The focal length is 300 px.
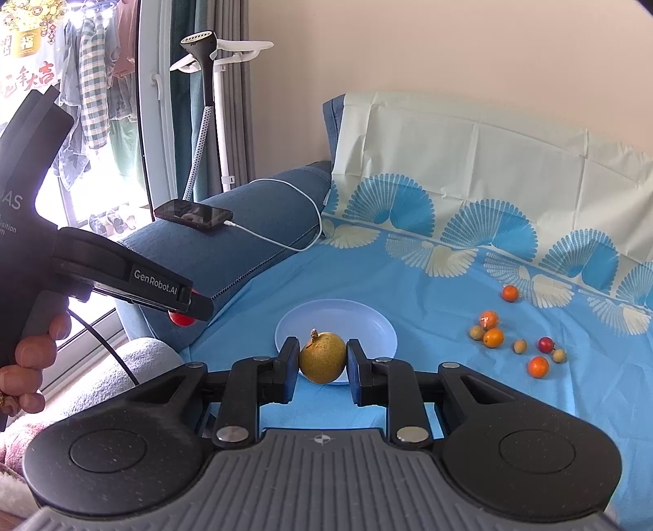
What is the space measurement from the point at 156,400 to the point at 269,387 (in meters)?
0.036

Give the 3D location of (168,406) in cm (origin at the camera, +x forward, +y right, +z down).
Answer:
(6.4, -3.9, 3.3)

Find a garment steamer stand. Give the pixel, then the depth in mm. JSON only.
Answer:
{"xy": [212, 102], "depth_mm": 827}

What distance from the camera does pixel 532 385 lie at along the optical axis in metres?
0.399

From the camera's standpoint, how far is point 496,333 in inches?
18.94

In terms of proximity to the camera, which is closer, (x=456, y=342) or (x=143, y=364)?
(x=143, y=364)

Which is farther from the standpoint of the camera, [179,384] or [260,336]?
[260,336]

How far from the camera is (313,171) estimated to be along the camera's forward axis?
90.5cm

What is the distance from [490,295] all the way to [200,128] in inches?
39.85

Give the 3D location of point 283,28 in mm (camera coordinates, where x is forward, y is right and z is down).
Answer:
(896, -156, -952)

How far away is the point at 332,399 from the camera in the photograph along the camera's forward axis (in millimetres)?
407

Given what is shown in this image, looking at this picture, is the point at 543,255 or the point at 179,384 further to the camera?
the point at 543,255

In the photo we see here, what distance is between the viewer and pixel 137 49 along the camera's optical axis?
2.601 feet

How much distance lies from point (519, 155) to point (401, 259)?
1.419ft

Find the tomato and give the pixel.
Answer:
[181,319]

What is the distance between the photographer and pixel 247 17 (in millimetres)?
905

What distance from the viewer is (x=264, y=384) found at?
9.1cm

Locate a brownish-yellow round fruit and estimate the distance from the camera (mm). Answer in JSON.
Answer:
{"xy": [323, 356], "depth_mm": 120}

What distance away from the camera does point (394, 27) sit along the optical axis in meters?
0.728

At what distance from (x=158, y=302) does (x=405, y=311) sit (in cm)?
50.9
